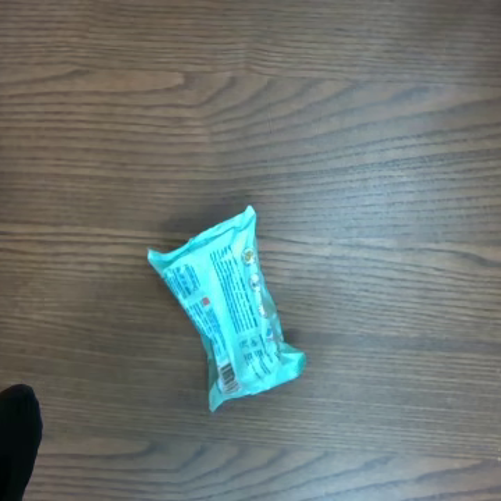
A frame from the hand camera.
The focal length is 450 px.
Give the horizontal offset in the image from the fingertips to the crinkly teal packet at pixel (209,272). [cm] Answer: 4.2 cm to the left
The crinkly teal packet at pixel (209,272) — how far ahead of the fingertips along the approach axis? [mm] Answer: About 207 mm
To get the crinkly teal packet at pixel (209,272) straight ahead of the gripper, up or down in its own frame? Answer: Down
